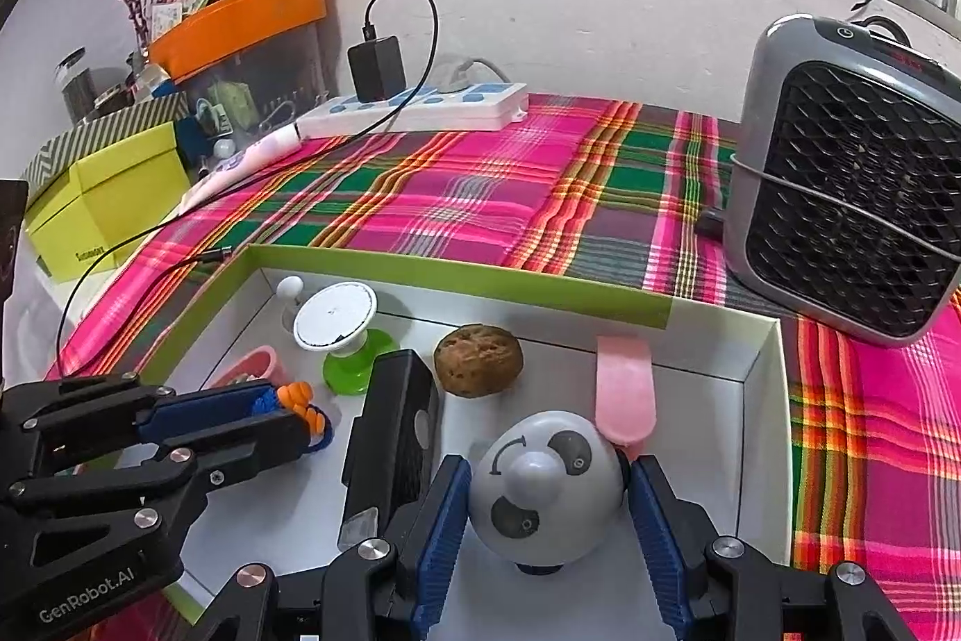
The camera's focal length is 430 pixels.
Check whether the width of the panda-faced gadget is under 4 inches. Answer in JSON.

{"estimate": true}

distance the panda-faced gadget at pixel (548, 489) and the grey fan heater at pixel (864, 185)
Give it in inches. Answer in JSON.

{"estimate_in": 6.0}

